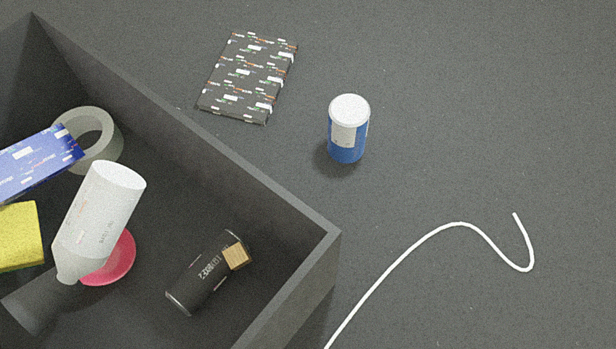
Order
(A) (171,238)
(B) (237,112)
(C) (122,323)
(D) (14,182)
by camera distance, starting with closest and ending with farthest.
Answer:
(D) (14,182) → (C) (122,323) → (A) (171,238) → (B) (237,112)

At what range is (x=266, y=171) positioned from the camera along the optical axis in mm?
848

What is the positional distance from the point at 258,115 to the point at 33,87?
1.261ft

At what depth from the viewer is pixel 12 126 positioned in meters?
0.826

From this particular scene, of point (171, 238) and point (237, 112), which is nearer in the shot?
point (171, 238)

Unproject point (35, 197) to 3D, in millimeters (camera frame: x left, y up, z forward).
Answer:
(469, -39, 829)

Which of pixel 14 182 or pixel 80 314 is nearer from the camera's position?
pixel 14 182

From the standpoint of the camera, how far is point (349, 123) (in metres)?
0.747

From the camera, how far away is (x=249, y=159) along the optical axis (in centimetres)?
86.1

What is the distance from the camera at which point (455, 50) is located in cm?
97.2

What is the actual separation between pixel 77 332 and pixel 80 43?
42.8cm

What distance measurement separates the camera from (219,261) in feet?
2.351

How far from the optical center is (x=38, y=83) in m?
0.819

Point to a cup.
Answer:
(39,302)

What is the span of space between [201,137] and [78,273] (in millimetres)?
234

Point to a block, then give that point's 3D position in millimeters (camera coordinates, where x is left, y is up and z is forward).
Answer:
(237, 256), at (102, -117, 691)

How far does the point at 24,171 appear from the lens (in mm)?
695

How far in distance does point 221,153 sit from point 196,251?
0.760 feet

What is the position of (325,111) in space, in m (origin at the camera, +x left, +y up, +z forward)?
(-0.034, 0.119, 0.907)

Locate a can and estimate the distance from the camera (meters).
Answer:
[203, 275], 0.706 meters

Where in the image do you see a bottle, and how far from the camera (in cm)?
(94, 222), 58.9 cm
